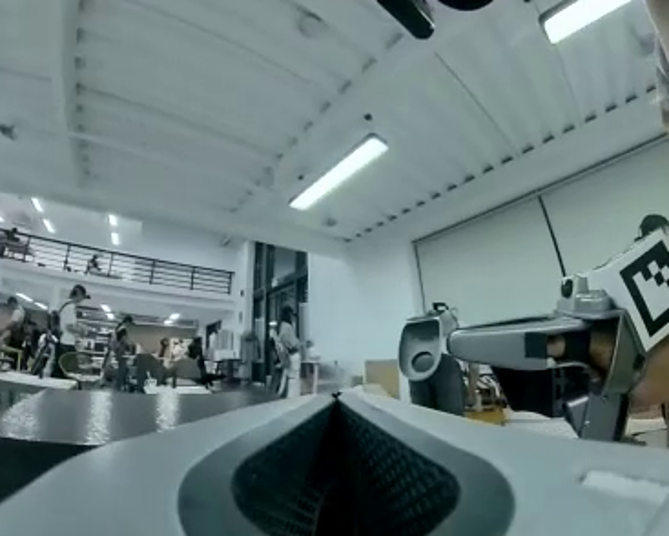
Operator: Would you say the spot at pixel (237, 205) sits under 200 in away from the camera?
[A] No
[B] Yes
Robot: [B] Yes
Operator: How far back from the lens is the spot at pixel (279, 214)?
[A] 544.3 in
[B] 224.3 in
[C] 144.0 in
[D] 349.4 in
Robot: [C] 144.0 in
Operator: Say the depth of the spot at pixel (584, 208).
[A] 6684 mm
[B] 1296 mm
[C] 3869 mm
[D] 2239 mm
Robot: [D] 2239 mm
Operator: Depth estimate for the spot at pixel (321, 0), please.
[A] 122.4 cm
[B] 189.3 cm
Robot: [A] 122.4 cm
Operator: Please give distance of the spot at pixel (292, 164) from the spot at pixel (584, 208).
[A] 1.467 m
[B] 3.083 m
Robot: [B] 3.083 m
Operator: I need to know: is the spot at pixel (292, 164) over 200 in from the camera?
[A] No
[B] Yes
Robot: [A] No
